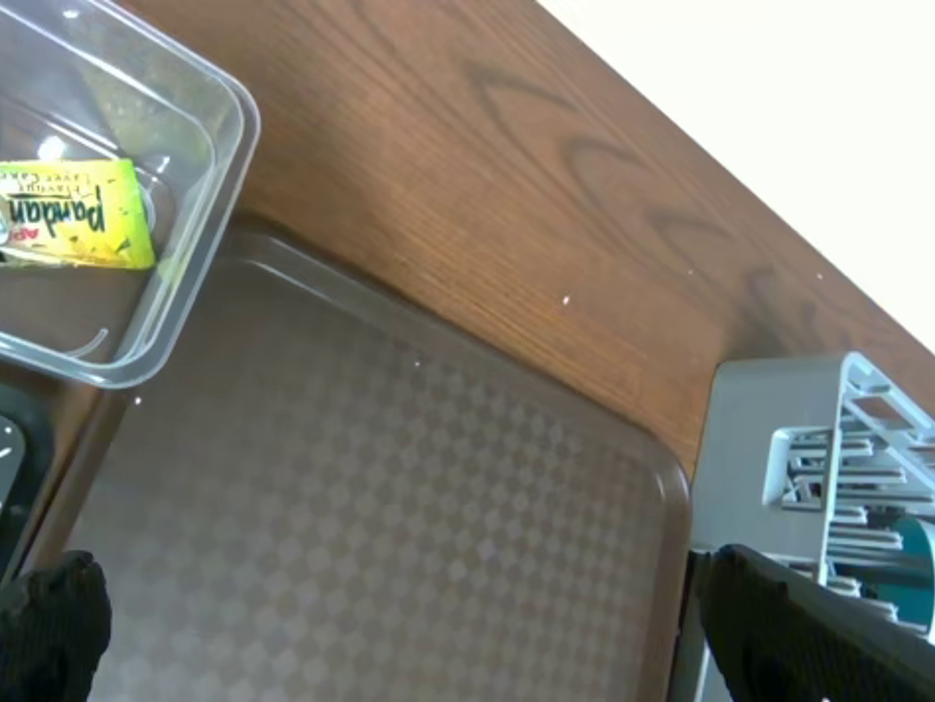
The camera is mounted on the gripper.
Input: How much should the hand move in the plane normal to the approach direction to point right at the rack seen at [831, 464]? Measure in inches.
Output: Go 11.5 in to the right and 7.2 in down.
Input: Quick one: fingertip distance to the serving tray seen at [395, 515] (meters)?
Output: My estimate: 0.280 m.
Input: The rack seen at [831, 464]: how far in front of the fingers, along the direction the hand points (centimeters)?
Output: It's 28.5 cm.
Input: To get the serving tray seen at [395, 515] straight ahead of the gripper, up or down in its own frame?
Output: Shift down.
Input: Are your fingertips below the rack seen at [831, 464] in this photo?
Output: Yes.
